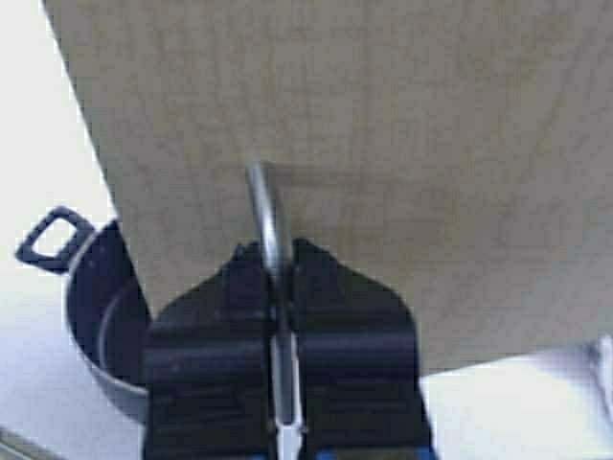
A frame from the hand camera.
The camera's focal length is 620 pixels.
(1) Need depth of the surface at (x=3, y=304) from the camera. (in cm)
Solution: 66.0 centimeters
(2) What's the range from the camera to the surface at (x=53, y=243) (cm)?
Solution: 71.5 centimeters
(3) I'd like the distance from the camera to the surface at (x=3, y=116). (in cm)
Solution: 86.4 centimeters
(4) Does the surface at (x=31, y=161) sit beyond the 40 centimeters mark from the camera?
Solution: yes
